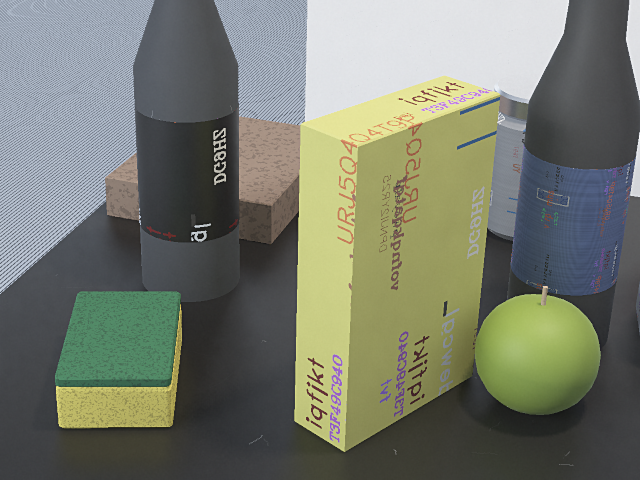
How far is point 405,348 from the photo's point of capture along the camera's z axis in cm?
60.7

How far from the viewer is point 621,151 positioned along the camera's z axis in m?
0.63

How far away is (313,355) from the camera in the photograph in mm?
594

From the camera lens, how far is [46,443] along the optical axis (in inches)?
23.64

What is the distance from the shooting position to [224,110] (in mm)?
686

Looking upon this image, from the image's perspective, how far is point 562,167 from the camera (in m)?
0.64

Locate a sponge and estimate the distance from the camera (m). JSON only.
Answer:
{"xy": [120, 360], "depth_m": 0.612}

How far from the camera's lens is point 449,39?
1.24 m

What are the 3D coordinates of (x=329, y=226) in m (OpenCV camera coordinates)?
(0.004, -0.006, 0.556)

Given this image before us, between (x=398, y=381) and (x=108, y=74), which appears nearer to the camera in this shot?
(x=398, y=381)

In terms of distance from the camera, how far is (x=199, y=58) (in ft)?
2.19

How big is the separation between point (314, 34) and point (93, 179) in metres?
1.68

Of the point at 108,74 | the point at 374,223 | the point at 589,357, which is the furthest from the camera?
the point at 108,74

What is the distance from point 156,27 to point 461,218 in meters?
0.20

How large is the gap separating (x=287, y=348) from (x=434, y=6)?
0.64 meters

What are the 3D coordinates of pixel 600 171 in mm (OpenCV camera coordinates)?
(146, -36, 634)

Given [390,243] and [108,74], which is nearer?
[390,243]
